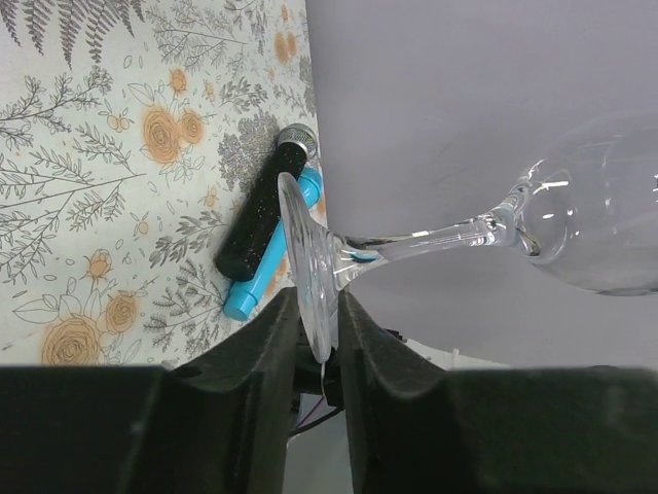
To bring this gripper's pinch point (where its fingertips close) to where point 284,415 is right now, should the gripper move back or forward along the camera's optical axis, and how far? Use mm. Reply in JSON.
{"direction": "back", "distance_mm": 67}

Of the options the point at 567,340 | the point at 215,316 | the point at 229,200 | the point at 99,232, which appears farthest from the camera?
the point at 567,340

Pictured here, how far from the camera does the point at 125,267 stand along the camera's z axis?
0.947ft

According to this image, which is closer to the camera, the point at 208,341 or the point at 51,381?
the point at 51,381

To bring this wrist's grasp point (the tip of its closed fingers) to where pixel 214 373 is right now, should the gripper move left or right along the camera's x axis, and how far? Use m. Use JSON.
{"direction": "left", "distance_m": 0.018}

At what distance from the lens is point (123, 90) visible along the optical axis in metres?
0.287

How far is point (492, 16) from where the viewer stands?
58.5cm

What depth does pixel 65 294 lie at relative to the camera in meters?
0.244

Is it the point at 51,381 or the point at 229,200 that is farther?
the point at 229,200

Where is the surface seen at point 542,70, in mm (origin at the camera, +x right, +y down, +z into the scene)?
(323, -263, 582)

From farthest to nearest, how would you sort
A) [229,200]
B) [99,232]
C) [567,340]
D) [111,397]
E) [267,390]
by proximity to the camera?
[567,340]
[229,200]
[99,232]
[267,390]
[111,397]

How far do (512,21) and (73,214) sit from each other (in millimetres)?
625

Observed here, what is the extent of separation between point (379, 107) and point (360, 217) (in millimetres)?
191

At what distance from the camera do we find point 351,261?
144 millimetres

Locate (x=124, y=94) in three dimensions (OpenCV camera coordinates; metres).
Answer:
(-0.141, -0.113, 0.288)

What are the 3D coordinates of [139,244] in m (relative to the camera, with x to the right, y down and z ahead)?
(-0.136, -0.005, 0.300)

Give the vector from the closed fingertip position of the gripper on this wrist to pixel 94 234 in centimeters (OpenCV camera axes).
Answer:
(-14.8, -2.9, 11.4)

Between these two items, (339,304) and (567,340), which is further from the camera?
(567,340)

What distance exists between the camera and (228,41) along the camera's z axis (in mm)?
413

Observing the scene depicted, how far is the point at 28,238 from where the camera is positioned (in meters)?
0.223

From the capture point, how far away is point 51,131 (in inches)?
9.32

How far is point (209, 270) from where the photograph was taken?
0.381 m

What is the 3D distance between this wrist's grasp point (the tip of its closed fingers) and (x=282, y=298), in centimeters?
2.2

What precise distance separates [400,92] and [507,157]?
0.653 ft

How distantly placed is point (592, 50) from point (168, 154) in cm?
57.9

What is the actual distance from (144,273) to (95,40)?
16.2 centimetres

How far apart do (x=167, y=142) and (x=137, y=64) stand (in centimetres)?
6.0
